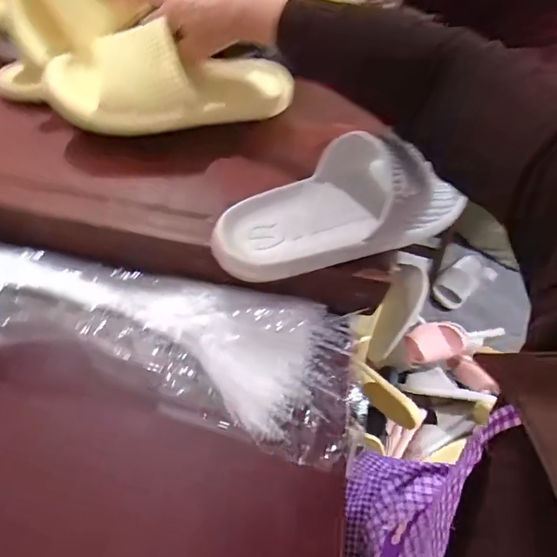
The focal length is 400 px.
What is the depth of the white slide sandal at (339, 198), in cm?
37.3
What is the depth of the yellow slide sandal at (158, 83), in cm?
43.3
